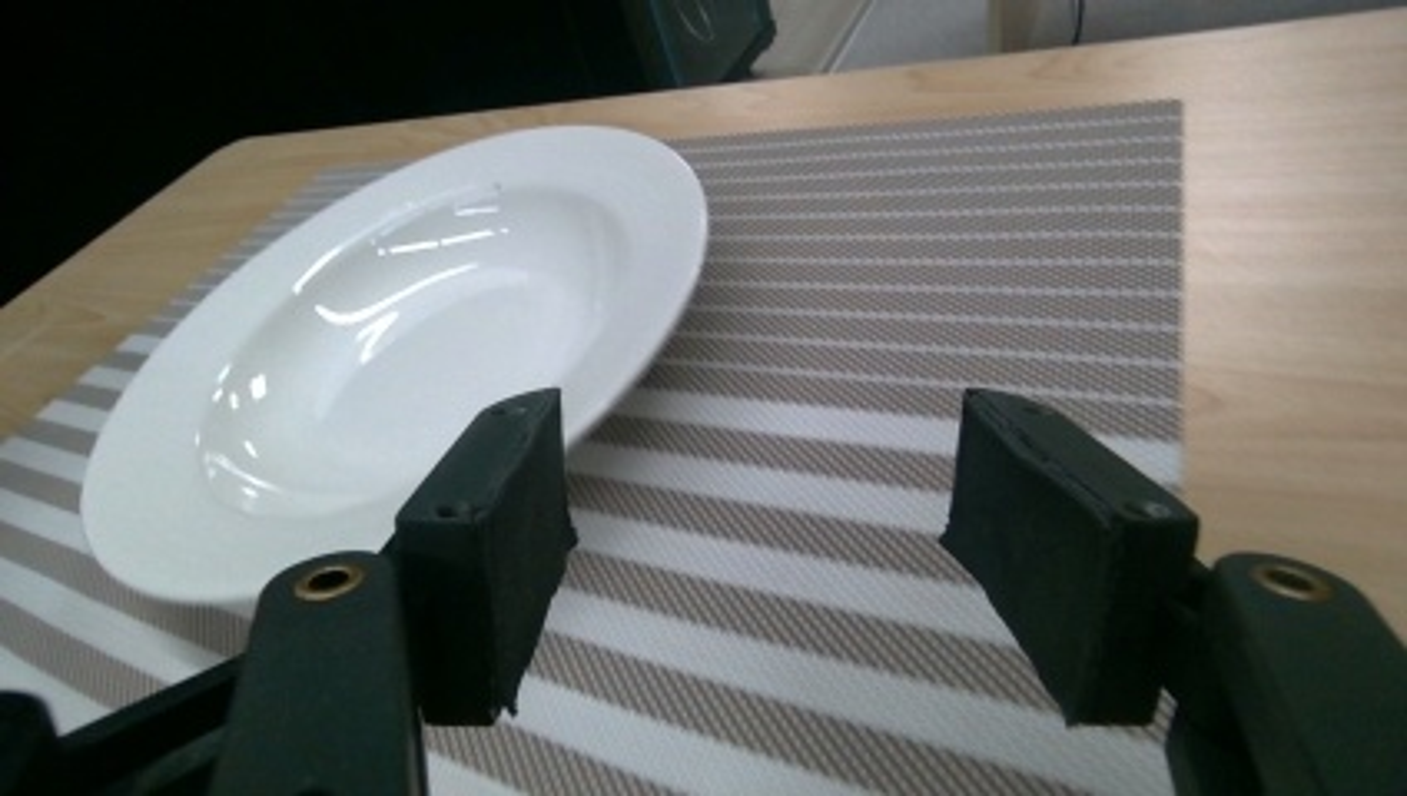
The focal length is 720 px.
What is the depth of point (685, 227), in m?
0.21
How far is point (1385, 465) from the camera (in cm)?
14.3
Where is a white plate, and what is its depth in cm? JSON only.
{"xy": [486, 283], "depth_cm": 28.2}
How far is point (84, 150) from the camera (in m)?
0.91
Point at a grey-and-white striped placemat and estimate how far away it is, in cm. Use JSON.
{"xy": [778, 655], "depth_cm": 15.6}
